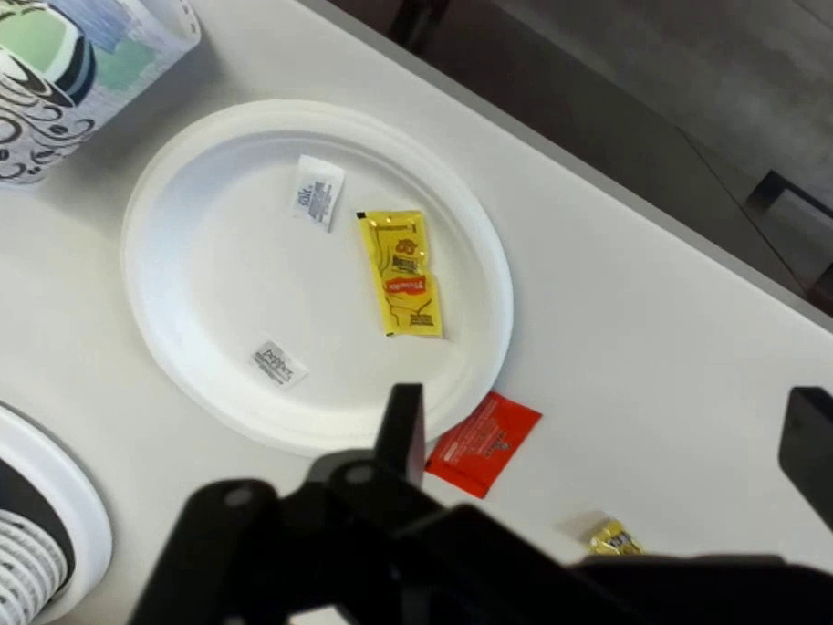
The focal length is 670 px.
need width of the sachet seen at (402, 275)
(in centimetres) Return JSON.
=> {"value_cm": 3.4}
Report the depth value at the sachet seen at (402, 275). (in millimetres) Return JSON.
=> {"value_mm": 385}
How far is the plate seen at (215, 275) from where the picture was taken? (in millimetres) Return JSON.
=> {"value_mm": 399}
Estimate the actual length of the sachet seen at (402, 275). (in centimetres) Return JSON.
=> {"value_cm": 7.7}
